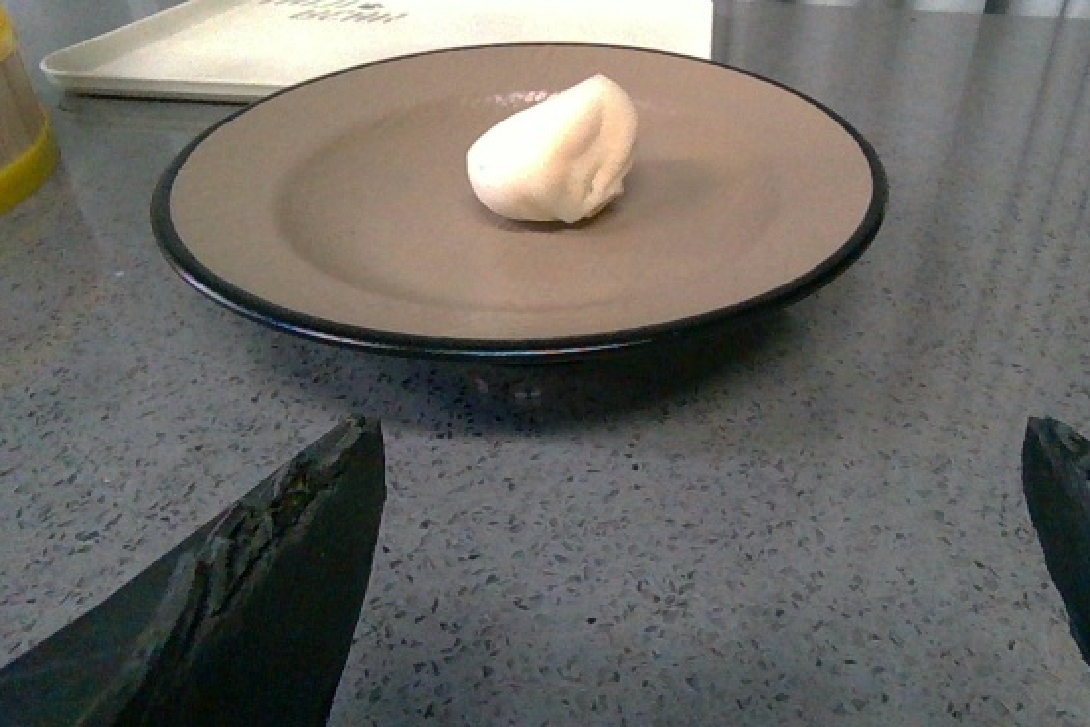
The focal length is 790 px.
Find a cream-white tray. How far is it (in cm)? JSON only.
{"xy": [247, 40], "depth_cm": 54.3}
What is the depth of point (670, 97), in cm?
32.5
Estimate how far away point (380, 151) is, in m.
0.295
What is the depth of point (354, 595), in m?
0.091
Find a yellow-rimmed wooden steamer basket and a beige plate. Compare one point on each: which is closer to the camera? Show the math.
Yellow-rimmed wooden steamer basket: at (22, 145), depth ≈ 33.0 cm
Beige plate: at (326, 214), depth ≈ 25.8 cm
Depths: 25.8 < 33.0
Answer: beige plate
